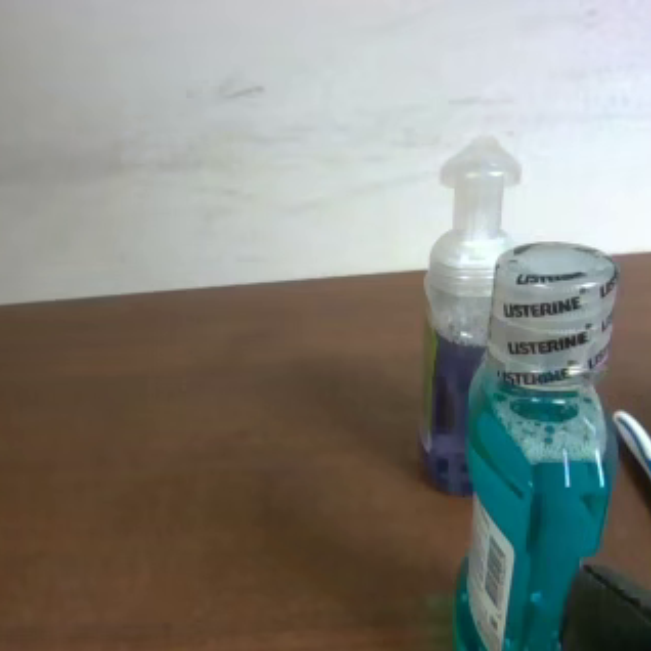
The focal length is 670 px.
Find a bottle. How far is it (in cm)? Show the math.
Location: (541, 439)
Edge pixels: (475, 485), (608, 493)
Apparent size = sqrt((608 - 475)^2 + (493 - 485)^2) = 133 px
True size ≈ 3.7 cm
Depth = focal length * true size / apparent size = 670 * 3.7 / 133 = 18.6 cm
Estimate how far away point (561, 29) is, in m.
0.510
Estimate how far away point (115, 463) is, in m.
0.411
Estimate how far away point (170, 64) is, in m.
0.538
